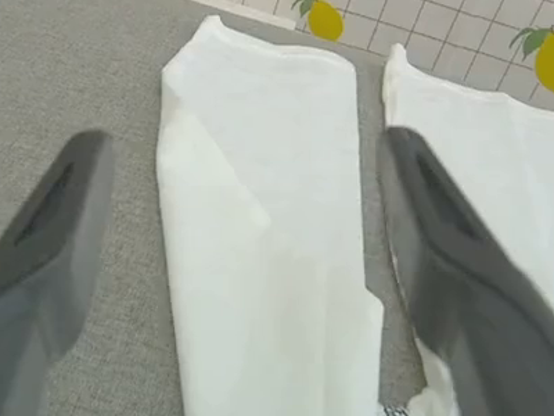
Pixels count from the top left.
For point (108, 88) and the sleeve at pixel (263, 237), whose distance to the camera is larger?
point (108, 88)

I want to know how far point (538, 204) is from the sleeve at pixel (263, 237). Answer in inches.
6.3

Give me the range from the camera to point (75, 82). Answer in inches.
13.8

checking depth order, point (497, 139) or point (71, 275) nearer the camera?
point (71, 275)

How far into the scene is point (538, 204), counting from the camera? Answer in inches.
14.7

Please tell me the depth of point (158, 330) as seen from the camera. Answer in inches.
10.0

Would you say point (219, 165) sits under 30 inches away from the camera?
yes

